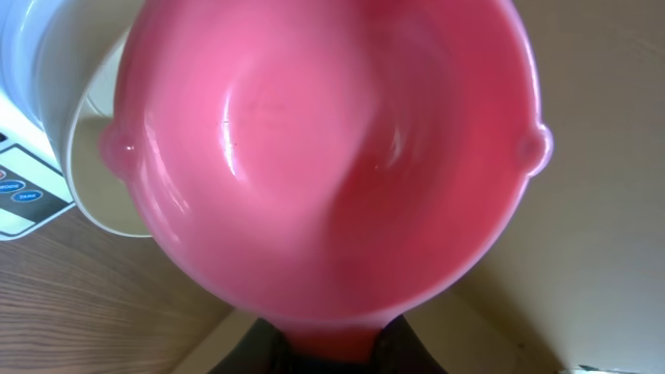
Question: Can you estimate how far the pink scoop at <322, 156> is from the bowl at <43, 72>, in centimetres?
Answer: 13.2

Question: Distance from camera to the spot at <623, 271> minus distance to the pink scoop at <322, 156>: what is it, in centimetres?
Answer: 40.5

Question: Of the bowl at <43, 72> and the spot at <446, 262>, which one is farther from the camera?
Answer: bowl at <43, 72>

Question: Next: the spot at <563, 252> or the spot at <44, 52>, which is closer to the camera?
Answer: spot at <44, 52>

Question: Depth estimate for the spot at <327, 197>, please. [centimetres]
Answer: 8.9

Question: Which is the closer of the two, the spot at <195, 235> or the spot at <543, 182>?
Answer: spot at <195, 235>

